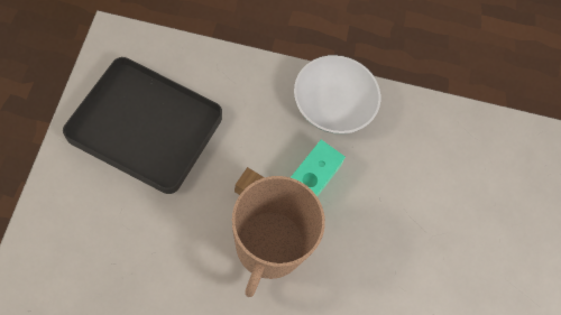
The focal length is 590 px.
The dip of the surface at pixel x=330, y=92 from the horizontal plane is 0°.
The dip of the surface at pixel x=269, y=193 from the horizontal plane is 86°.
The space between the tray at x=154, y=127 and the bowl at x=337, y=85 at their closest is 0.09m.
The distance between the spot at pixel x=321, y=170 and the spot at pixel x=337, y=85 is 0.14m.
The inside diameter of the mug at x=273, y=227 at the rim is 0.09m.
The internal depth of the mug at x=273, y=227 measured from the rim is 0.10m.
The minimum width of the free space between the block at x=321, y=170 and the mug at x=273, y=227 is 0.02m.
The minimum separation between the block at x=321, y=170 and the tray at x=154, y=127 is 0.11m.
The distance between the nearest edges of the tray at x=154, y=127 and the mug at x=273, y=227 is 0.08m.
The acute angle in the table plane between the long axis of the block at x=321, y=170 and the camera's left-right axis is 53°.
